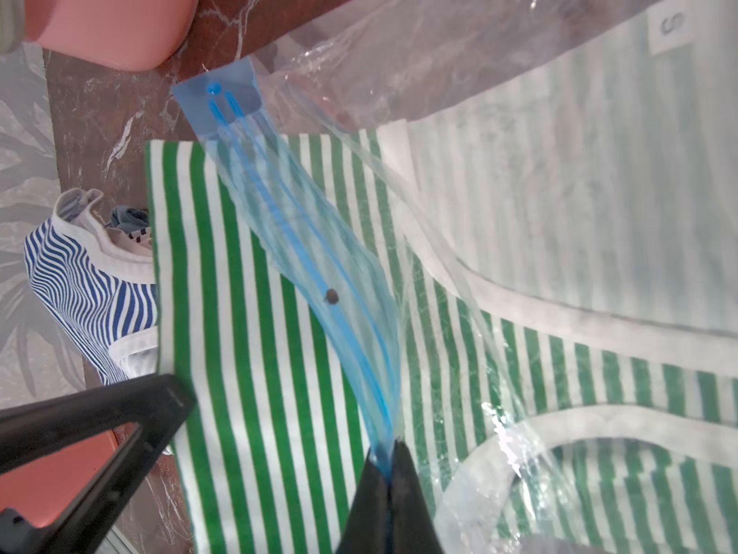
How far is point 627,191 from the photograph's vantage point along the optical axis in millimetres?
115

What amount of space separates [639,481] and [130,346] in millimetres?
288

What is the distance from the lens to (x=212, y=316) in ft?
0.426

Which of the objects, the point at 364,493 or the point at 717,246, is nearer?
the point at 364,493

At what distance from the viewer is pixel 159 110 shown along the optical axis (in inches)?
12.27

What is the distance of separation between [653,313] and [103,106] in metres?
0.537

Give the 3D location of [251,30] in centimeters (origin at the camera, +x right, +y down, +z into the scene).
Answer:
(-8.5, -16.6, 23.0)

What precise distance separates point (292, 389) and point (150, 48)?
0.946 feet

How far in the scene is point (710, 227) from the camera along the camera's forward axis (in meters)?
0.104

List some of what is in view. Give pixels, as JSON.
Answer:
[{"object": "blue zip strip", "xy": [313, 270]}]

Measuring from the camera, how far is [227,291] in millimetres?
135

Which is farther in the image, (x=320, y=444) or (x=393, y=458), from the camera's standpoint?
(x=320, y=444)

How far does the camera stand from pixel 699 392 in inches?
4.21

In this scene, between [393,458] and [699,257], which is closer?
[393,458]

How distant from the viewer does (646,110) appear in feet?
0.361

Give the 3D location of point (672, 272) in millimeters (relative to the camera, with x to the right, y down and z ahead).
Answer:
(112, -2, 108)

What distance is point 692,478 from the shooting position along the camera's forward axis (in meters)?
0.110

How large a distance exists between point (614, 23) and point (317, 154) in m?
0.132
